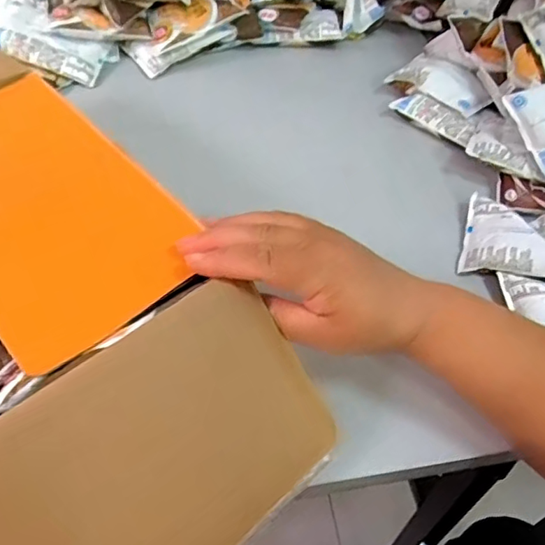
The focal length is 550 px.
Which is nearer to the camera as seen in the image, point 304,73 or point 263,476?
point 263,476

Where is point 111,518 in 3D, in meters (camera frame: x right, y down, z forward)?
(-0.085, 0.130, 0.305)

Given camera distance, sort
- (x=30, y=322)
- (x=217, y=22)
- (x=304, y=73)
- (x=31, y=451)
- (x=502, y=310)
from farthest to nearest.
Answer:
(x=304, y=73), (x=217, y=22), (x=502, y=310), (x=30, y=322), (x=31, y=451)

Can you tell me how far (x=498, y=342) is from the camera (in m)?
0.35

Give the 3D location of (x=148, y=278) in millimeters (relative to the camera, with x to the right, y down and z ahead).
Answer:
(-77, 3, 347)

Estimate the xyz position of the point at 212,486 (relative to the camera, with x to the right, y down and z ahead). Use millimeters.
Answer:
(-35, 124, 330)

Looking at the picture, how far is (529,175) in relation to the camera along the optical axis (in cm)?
52.2

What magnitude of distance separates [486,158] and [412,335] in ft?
0.91

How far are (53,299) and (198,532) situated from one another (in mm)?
160

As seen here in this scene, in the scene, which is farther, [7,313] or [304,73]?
[304,73]

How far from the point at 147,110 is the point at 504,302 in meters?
0.47

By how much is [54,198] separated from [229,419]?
0.622 feet

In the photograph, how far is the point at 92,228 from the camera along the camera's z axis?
1.203ft

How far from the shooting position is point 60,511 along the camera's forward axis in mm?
296

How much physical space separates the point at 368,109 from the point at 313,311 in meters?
0.39

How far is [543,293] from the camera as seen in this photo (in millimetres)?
442

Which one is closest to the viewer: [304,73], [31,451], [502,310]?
[31,451]

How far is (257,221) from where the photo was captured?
0.35 metres

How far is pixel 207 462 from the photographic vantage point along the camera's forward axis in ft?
1.09

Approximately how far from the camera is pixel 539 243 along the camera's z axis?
45.8cm

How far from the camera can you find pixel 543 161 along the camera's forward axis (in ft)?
1.69

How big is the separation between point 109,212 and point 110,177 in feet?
0.10

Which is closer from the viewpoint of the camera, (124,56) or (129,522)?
(129,522)
